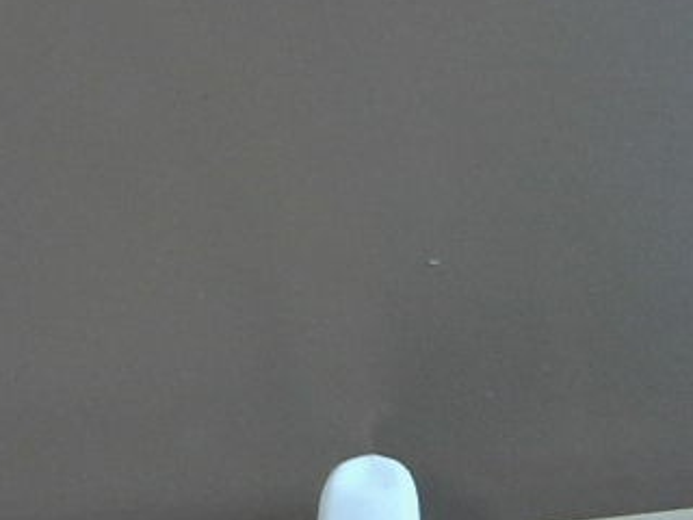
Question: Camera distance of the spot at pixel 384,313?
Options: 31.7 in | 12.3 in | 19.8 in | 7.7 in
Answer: 7.7 in

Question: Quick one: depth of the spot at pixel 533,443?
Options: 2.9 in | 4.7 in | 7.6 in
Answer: 7.6 in

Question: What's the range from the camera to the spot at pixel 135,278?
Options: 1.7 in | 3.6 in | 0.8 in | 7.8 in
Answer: 7.8 in

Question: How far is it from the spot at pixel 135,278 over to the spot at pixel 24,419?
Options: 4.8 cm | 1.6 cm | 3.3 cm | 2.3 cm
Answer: 3.3 cm

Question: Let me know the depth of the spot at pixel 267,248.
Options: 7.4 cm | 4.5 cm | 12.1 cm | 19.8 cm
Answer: 19.8 cm

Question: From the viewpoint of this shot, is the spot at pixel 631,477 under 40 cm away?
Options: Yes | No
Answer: Yes

